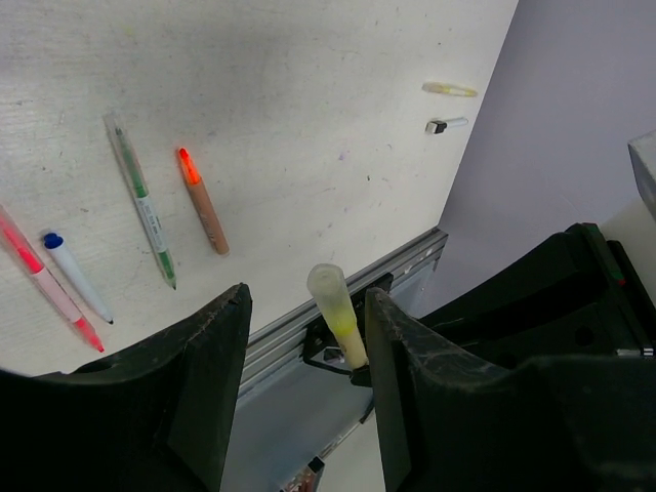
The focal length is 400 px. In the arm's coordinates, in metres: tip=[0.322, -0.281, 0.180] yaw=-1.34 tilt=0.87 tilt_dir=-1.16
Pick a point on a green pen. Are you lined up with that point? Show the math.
Green pen: pixel (124, 149)
Where the gripper would land, going straight down: (96, 152)
Gap right in the image ≈ 0.014 m
Gap up in the image ≈ -0.001 m
Image right, in the arm's axes = (cos(yaw), sin(yaw)) = (cos(-1.34), sin(-1.34)) = (0.229, -0.973)
Image up, in the arm's axes = (-sin(yaw), cos(yaw)) = (0.973, 0.229)
Move = gap right × image right + gap up × image up = 0.014 × (0.229, -0.973) + (-0.001) × (0.973, 0.229) = (0.002, -0.014) m
New position = tip + move = (0.322, -0.281) + (0.002, -0.014) = (0.324, -0.295) m
Length of the move = √(0.002² + (-0.014)²) = 0.014 m
Lined up (within 0.02 m)? 0.014 < 0.02, so yes
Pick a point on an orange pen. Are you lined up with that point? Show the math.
Orange pen: pixel (201, 200)
Where the gripper would land, going straight down: (96, 152)
Gap right in the image ≈ 0.053 m
Gap up in the image ≈ -0.058 m
Image right, in the arm's axes = (cos(yaw), sin(yaw)) = (cos(-1.34), sin(-1.34)) = (0.229, -0.973)
Image up, in the arm's axes = (-sin(yaw), cos(yaw)) = (0.973, 0.229)
Move = gap right × image right + gap up × image up = 0.053 × (0.229, -0.973) + (-0.058) × (0.973, 0.229) = (-0.044, -0.065) m
New position = tip + move = (0.322, -0.281) + (-0.044, -0.065) = (0.278, -0.346) m
Length of the move = √((-0.044)² + (-0.065)²) = 0.078 m
Lined up (within 0.02 m)? 0.078 ≥ 0.02, so no
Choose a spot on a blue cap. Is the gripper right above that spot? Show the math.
Blue cap: pixel (53, 241)
Where the gripper would land, going straight down: (96, 152)
Gap right in the image ≈ -0.042 m
Gap up in the image ≈ -0.036 m
Image right, in the arm's axes = (cos(yaw), sin(yaw)) = (cos(-1.34), sin(-1.34)) = (0.229, -0.973)
Image up, in the arm's axes = (-sin(yaw), cos(yaw)) = (0.973, 0.229)
Move = gap right × image right + gap up × image up = -0.042 × (0.229, -0.973) + (-0.036) × (0.973, 0.229) = (-0.045, 0.033) m
New position = tip + move = (0.322, -0.281) + (-0.045, 0.033) = (0.277, -0.248) m
Length of the move = √((-0.045)² + 0.033²) = 0.056 m
Lined up (within 0.02 m)? 0.056 ≥ 0.02, so no
